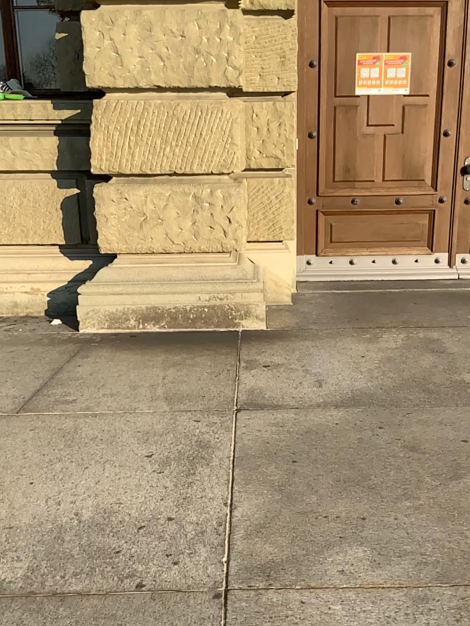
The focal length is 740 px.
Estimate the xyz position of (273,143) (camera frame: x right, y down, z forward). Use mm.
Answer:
(246, -1094, 4818)

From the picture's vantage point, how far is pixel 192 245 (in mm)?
4861

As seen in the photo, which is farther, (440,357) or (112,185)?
(112,185)

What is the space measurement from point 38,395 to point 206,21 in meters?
2.43

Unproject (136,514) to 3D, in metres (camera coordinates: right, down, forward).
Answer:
(-0.34, 0.70, 2.59)

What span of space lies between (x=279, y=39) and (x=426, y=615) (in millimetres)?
3884

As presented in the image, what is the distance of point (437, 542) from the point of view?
7.75 feet

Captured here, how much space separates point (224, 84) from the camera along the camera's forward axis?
458 cm

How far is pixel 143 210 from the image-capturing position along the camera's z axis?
4836 millimetres

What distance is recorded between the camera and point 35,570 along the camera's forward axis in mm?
2287

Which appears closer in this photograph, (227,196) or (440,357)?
(440,357)

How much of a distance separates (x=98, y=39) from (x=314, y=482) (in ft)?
10.2

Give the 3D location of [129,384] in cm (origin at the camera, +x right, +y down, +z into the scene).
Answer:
(-54, 37, 383)

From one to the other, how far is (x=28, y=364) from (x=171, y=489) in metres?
1.74

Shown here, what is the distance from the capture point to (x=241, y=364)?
4099 millimetres

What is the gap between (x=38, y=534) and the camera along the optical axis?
2.48m

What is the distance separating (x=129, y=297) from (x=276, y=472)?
2.19 m

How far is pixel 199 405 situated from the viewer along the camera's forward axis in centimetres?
354

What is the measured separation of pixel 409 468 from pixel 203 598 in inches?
42.9

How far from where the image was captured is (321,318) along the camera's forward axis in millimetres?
4865
